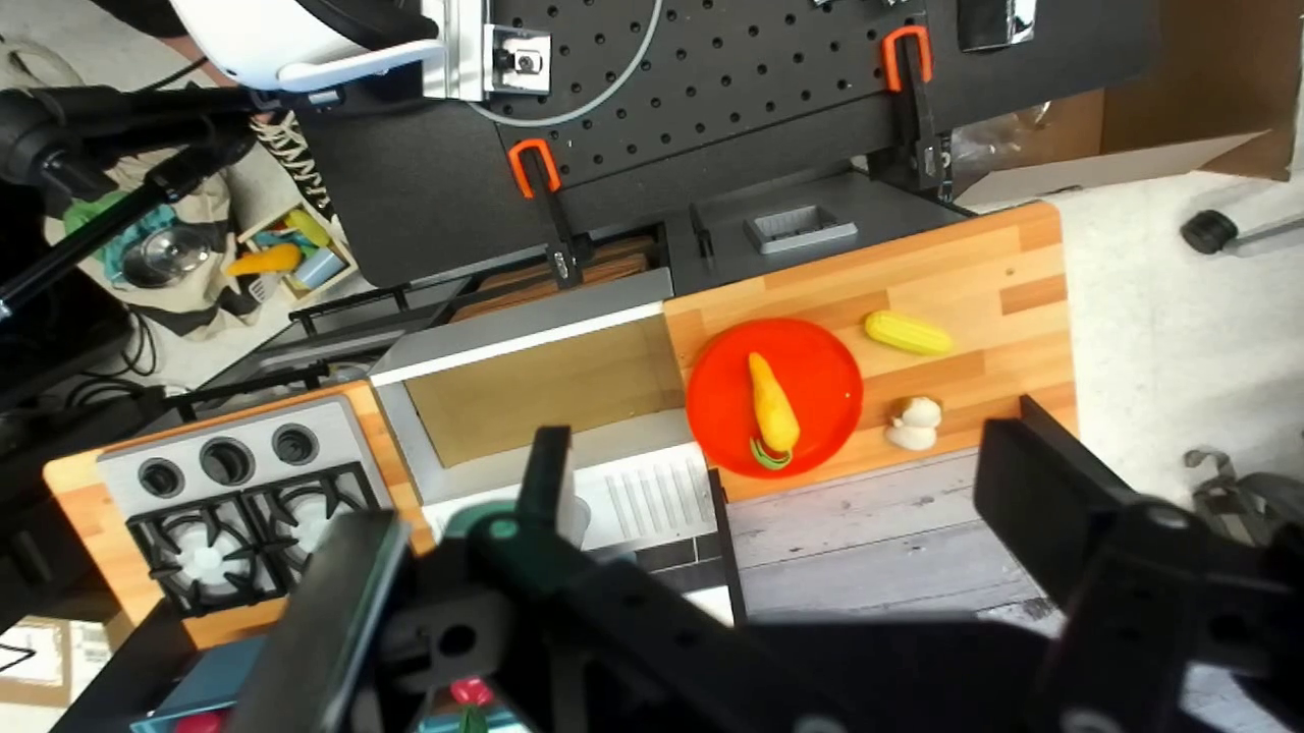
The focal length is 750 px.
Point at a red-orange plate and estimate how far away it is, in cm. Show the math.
Pixel: (719, 396)
Edges: (686, 398), (864, 398)
Apparent span = 864 - 686 = 178 px
Actual span: about 18.4 cm
Distance = focal length * actual span / apparent span = 750 * 18.4 / 178 = 77.5 cm
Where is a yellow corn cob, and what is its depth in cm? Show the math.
Pixel: (907, 334)
Edges: (861, 320), (952, 347)
Apparent span = sqrt((952 - 861)^2 + (347 - 320)^2) = 95 px
Actual span: about 9.3 cm
Distance = focal length * actual span / apparent span = 750 * 9.3 / 95 = 73.4 cm
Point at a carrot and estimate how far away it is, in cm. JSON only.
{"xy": [771, 401], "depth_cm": 75.2}
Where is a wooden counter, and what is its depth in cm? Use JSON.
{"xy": [977, 296], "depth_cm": 76.3}
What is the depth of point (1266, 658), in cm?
11.2
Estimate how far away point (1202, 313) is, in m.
1.326
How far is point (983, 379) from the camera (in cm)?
79.2
